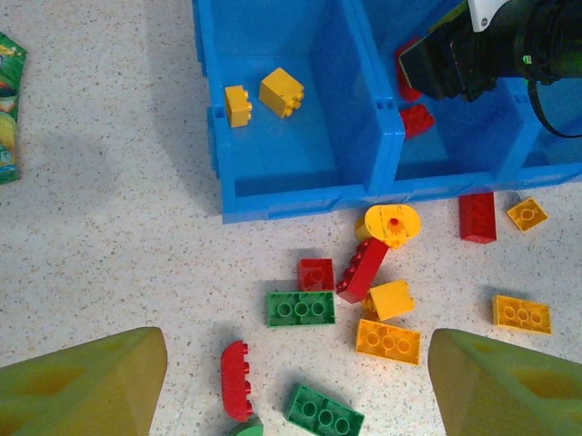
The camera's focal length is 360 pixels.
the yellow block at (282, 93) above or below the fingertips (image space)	above
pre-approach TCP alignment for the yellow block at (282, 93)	left: 1.7 cm / up: 1.7 cm
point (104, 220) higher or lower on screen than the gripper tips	higher
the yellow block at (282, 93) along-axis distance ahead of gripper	34.9 cm
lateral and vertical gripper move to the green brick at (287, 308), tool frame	left: 0.8 cm / down: 15.8 cm
